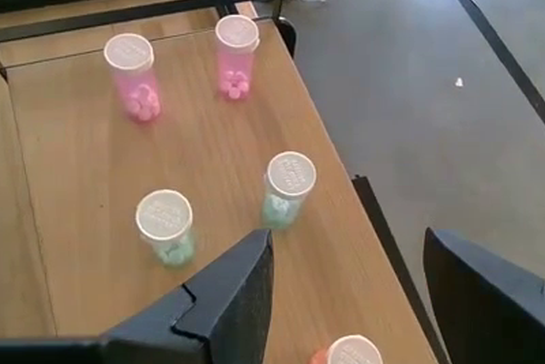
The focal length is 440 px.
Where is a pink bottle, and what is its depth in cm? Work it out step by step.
Location: (128, 52)
Edges: (116, 83), (152, 71)
Size in pixels = sqrt((152 - 116)^2 + (83 - 71)^2) = 38 px
True size ≈ 2.3 cm
Distance from the camera = focal length * true size / size in pixels = 440 * 2.3 / 38 = 26.6 cm
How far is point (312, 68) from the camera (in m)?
1.59
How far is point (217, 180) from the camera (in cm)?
29.4
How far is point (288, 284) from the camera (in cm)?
27.5
